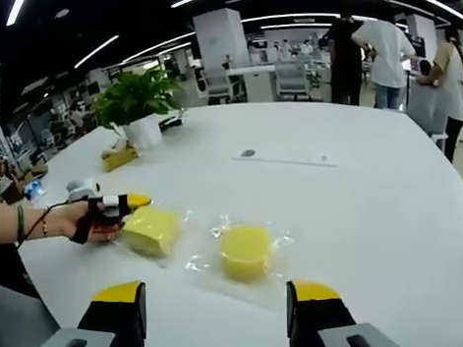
Operator: Moving the potted green plant the greatest distance sideways to touch a side border, which border, left or right, would it touch?
Robot: right
Operator: The arm must reach the yellow round silicone block @ (246, 251), starting from the potted green plant; which direction across the image is that, right or left?
Robot: right
Operator: After a left-right flip of the picture, where would the yellow round silicone block @ (246, 251) sit relative to the yellow square silicone block @ (151, 231): left or right?
Robot: left
